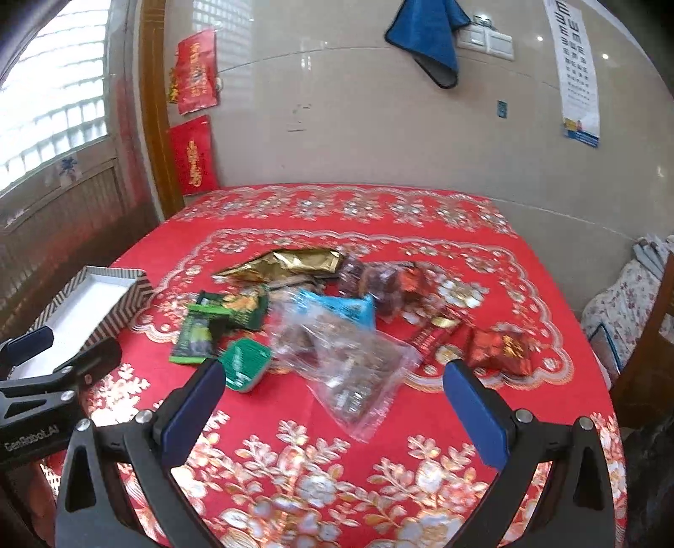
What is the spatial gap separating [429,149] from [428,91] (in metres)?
0.164

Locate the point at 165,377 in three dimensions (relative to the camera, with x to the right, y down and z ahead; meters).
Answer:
(-0.174, 0.096, 0.215)

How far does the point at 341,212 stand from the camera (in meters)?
0.512

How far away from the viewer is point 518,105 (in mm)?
438

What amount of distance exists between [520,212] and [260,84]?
33.12 inches

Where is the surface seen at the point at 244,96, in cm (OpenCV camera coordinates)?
(-25.9, -54.2, 56.9)

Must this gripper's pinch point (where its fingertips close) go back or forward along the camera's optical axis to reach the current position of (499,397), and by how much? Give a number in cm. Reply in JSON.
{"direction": "back", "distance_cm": 5.5}

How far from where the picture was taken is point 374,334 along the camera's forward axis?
223 millimetres

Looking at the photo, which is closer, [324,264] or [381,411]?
[381,411]

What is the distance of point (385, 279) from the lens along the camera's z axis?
255 millimetres

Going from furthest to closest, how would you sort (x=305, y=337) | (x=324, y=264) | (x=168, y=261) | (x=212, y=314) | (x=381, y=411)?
(x=168, y=261) → (x=324, y=264) → (x=212, y=314) → (x=305, y=337) → (x=381, y=411)

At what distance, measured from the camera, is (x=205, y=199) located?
0.669 metres

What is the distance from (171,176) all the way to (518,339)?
1.002m

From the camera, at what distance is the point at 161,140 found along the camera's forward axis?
0.624 meters

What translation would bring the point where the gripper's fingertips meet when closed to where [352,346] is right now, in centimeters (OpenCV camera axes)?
(1.4, 1.4, 8.0)

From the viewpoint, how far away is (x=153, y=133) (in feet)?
1.915

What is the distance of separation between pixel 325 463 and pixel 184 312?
9.78 inches

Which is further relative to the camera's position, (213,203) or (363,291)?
(213,203)

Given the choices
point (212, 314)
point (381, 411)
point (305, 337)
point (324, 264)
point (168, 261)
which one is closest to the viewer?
point (381, 411)

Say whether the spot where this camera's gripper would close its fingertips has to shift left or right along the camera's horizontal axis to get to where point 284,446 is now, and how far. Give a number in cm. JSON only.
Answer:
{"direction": "left", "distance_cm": 4.0}

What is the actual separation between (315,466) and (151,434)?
0.466 ft

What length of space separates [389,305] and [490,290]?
0.160 meters

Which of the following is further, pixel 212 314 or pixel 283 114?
pixel 283 114

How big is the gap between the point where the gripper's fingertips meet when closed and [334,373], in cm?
7.8

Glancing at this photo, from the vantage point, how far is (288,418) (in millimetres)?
191

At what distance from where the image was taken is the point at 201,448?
0.533ft

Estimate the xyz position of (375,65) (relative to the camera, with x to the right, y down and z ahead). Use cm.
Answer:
(10.6, -55.6, 47.6)
